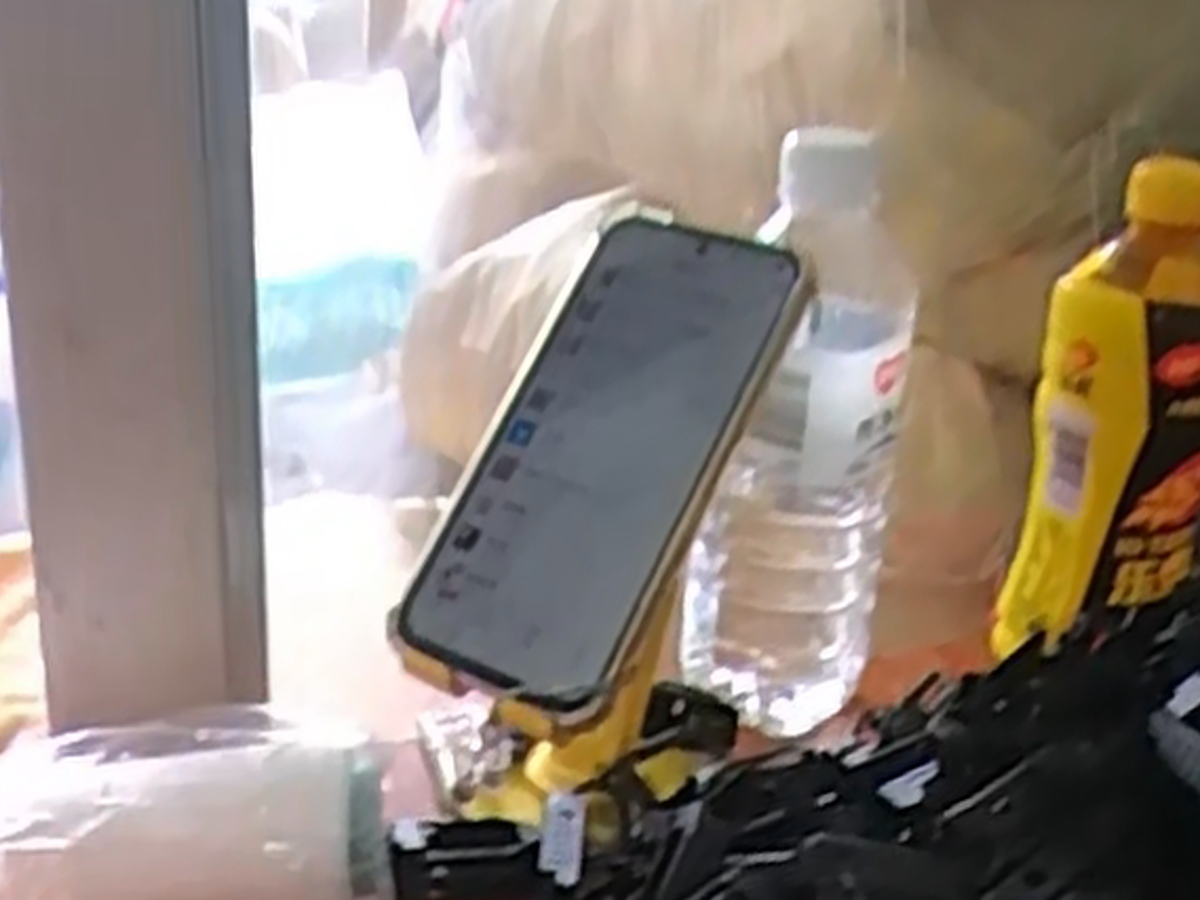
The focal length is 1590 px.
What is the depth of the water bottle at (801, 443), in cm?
55.8
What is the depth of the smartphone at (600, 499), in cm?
50.5
